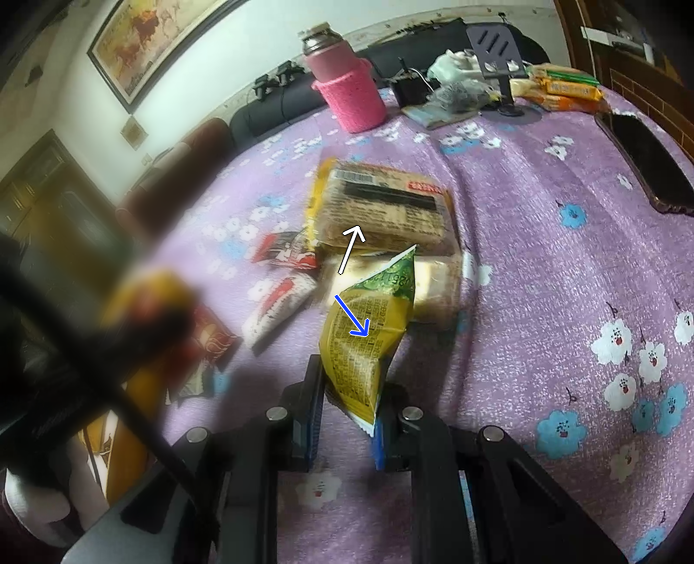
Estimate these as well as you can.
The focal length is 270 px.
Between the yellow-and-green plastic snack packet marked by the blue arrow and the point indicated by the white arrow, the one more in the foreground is the yellow-and-green plastic snack packet marked by the blue arrow.
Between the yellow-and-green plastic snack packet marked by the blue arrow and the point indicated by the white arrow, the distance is 0.072 metres.
